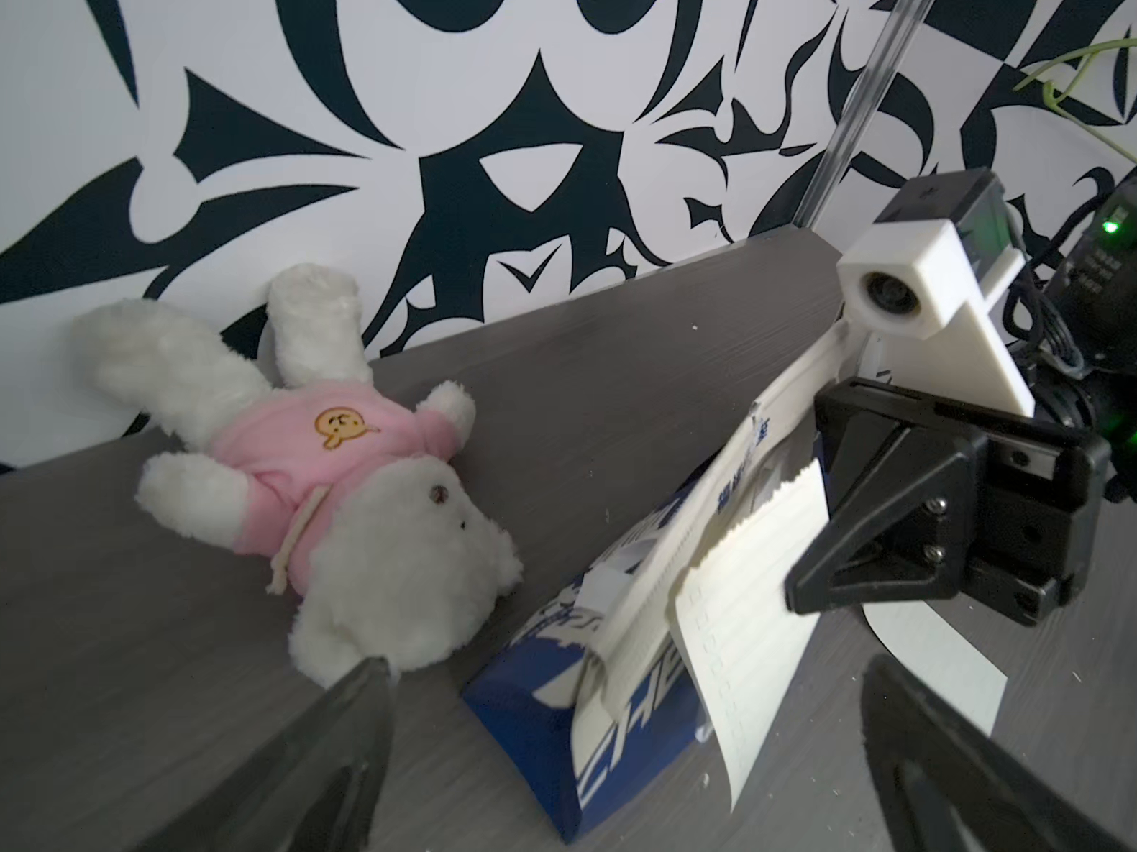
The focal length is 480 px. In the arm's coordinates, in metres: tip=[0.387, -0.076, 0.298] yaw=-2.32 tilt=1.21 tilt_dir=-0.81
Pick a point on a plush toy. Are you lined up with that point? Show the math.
Plush toy: at (311, 477)
Going straight down, the gripper lands at: (539, 815)
Error right in the picture ≈ -0.162 m
Error up in the picture ≈ 0.145 m
Picture right, in the arm's axes = (cos(yaw), sin(yaw)) = (cos(-2.32), sin(-2.32)) = (-0.681, -0.732)
Picture up, in the arm's axes = (-sin(yaw), cos(yaw)) = (0.732, -0.681)
Move = error right × picture right + error up × picture up = -0.162 × (-0.681, -0.732) + 0.145 × (0.732, -0.681) = (0.216, 0.020) m
New position = tip + move = (0.387, -0.076) + (0.216, 0.020) = (0.603, -0.056) m
Distance to move = √(0.216² + 0.020²) = 0.217 m
Lined up (within 0.02 m)? 0.217 ≥ 0.02, so no
